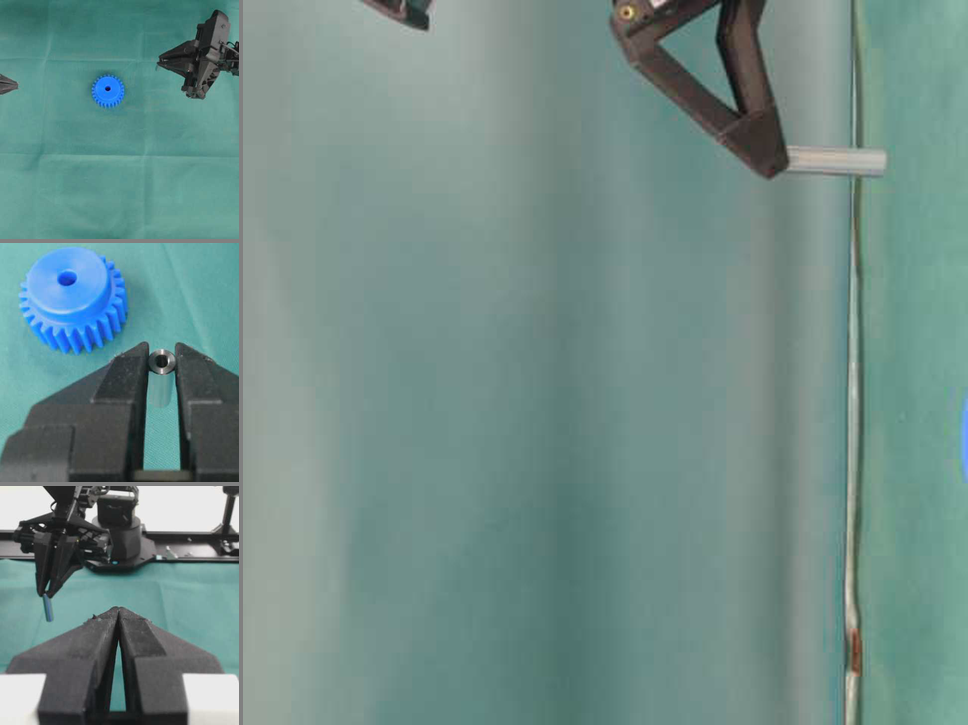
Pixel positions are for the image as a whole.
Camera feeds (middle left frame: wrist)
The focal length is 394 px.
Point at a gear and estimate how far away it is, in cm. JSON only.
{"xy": [73, 300], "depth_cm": 27.2}
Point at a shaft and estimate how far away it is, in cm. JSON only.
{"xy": [162, 362], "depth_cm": 14.5}
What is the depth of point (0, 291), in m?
0.33
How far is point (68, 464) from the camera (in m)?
0.08
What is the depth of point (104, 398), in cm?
9.9
